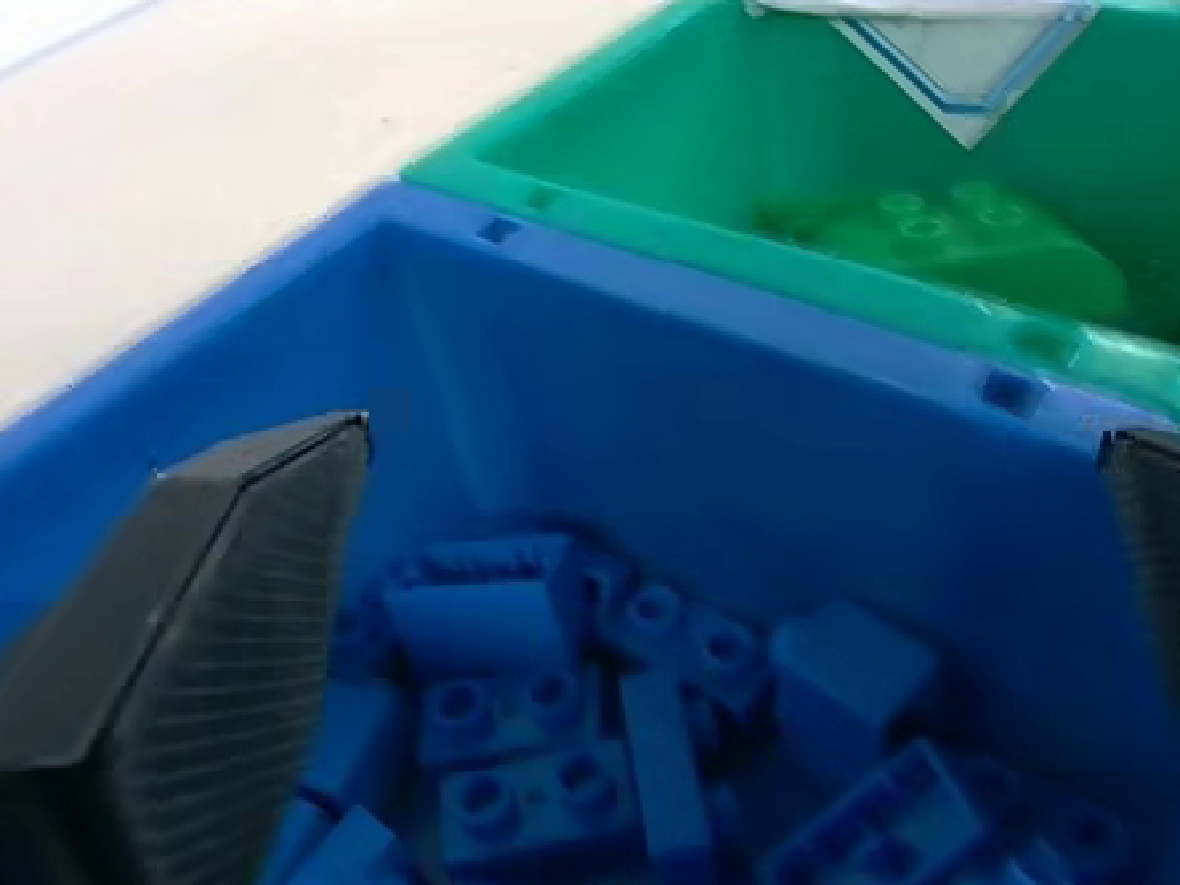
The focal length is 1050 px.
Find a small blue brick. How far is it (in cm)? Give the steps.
Pixel: (564, 806)
Edge pixels: (441, 832), (632, 794)
Size in pixels = √((632 − 441)² + (832 − 794)²) = 195 px
Physical size ≈ 3.3 cm
Distance = focal length × physical size ÷ size in pixels = 1050 × 3.3 ÷ 195 = 17.8 cm
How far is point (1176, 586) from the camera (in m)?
0.088
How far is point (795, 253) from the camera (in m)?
0.172
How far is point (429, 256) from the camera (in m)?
0.196
